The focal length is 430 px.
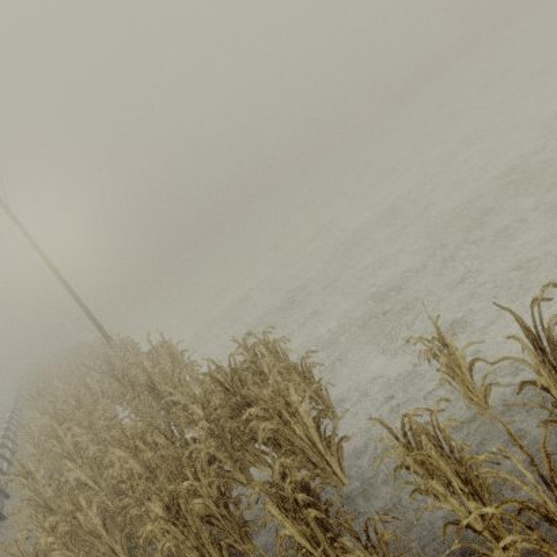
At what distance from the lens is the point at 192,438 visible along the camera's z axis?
676 centimetres

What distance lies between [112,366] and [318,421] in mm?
13760

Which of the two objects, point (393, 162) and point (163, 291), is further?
point (163, 291)

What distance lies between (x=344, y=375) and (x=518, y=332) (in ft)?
10.3

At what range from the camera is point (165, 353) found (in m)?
12.7

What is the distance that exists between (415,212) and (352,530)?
12.1 m

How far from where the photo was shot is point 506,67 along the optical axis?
29722mm

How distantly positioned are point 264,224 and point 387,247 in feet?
96.9

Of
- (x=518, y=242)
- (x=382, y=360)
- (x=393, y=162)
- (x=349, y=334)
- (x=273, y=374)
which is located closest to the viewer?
(x=273, y=374)

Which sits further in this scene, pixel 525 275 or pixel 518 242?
pixel 518 242

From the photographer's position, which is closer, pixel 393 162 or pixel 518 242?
pixel 518 242

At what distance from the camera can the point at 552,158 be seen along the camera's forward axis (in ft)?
36.1

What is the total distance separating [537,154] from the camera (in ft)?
39.1

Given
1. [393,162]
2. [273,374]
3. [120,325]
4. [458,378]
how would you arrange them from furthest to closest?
[120,325] > [393,162] > [273,374] > [458,378]

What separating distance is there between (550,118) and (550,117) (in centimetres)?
16

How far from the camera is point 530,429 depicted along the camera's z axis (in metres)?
4.71

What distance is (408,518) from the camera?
15.4ft

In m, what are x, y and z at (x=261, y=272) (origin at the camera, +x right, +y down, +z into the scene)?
(-0.87, -0.25, 22.04)
